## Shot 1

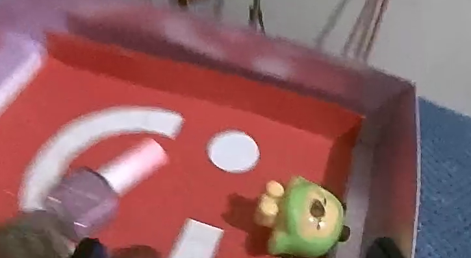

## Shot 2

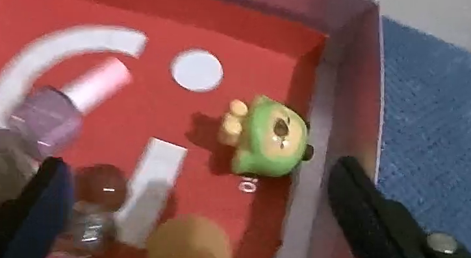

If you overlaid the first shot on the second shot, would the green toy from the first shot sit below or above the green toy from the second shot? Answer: below
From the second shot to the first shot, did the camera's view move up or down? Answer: up
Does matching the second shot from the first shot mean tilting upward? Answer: no
